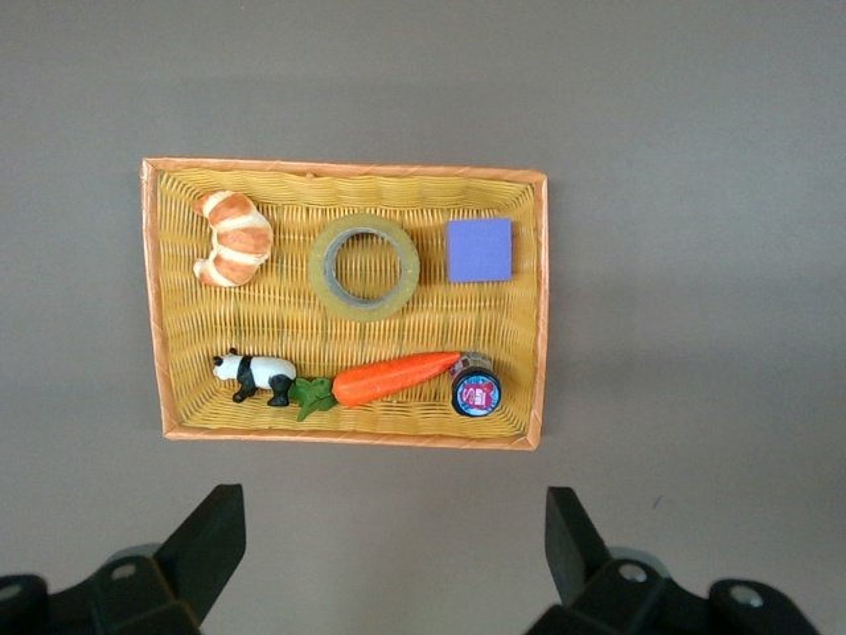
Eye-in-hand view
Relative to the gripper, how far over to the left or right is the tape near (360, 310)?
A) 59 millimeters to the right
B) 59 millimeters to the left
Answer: B
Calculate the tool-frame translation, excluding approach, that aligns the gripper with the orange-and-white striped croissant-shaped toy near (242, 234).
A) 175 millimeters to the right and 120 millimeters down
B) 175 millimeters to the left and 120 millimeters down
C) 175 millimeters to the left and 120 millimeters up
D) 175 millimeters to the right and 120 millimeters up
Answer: C
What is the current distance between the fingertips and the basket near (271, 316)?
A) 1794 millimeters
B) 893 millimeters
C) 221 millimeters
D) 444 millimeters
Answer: D
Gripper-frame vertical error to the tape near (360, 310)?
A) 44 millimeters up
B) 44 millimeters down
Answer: A
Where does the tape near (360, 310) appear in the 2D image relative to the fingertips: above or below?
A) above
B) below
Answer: A
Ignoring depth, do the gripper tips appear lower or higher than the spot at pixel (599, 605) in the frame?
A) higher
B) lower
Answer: A
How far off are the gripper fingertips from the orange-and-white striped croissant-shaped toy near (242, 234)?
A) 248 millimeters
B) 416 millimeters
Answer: B
